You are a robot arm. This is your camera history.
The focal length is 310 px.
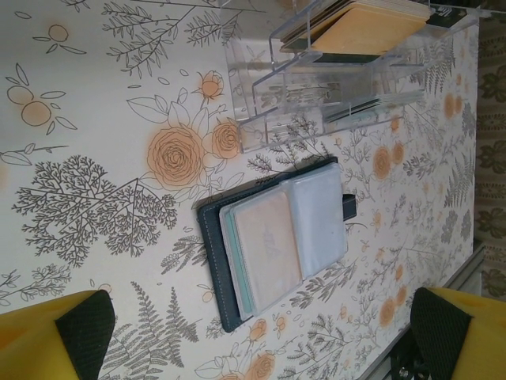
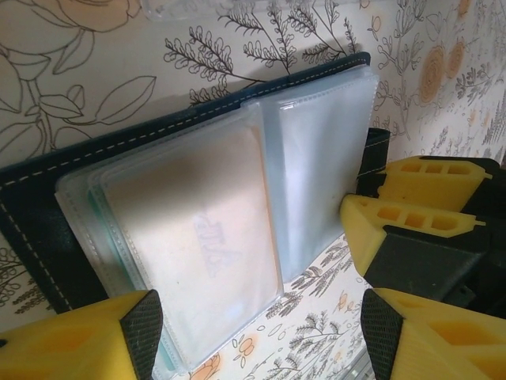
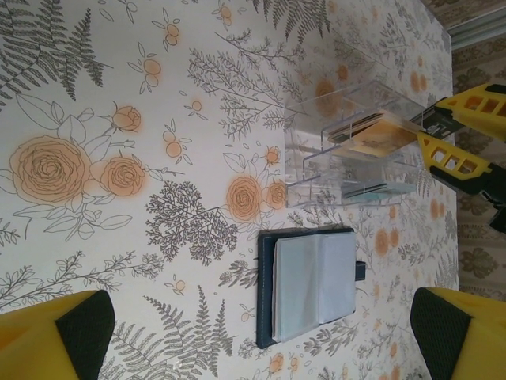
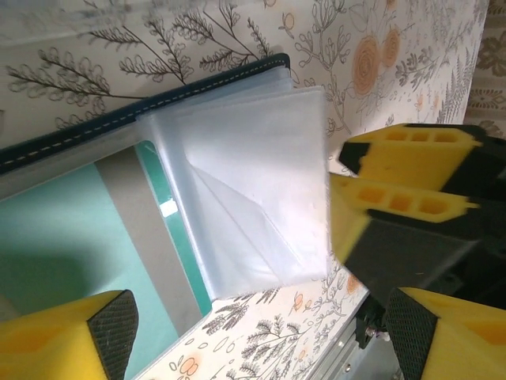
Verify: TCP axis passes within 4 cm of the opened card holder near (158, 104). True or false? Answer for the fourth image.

False.

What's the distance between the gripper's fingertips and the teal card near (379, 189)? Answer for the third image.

The distance separating the teal card near (379, 189) from the fingertips is 28.8 cm.

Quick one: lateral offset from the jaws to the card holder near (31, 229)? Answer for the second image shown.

The sideways correction needed to align the end effector with the card holder near (31, 229) is 5.7 cm left.

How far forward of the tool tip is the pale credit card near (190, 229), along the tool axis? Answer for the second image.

For the fingertips to be even with the pale credit card near (190, 229), the arm must advance 1.3 cm.

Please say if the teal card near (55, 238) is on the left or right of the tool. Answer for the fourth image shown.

To bring the tool in line with the teal card near (55, 238), nudge it left.

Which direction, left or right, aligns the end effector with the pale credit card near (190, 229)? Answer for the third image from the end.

Measured against the claw, the pale credit card near (190, 229) lies left.

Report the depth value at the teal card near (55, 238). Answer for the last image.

The teal card near (55, 238) sits 8.7 cm from the camera.

